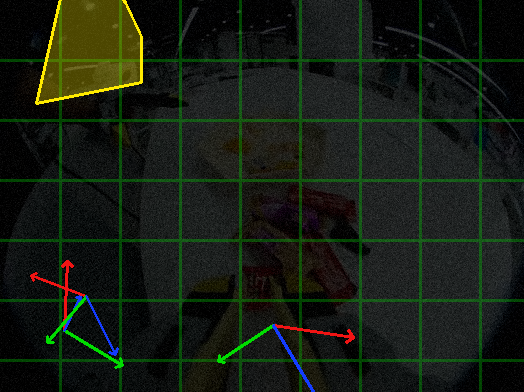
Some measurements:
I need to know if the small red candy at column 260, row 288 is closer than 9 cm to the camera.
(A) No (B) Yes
(A)
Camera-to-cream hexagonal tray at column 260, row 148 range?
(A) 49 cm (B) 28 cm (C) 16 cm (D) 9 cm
(B)
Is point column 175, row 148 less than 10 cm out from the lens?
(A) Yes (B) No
(B)
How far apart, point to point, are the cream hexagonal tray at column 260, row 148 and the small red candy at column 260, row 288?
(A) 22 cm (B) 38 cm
(A)
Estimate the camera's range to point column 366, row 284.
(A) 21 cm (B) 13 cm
(B)
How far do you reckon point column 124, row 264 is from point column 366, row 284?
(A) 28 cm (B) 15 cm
(A)
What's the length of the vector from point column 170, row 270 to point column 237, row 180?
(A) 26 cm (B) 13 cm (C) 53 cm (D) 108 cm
(B)
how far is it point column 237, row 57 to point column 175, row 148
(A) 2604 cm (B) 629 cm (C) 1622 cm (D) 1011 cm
(B)
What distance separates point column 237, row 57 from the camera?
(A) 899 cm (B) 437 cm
(B)
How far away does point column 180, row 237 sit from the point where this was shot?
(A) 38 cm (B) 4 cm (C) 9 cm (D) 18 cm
(D)
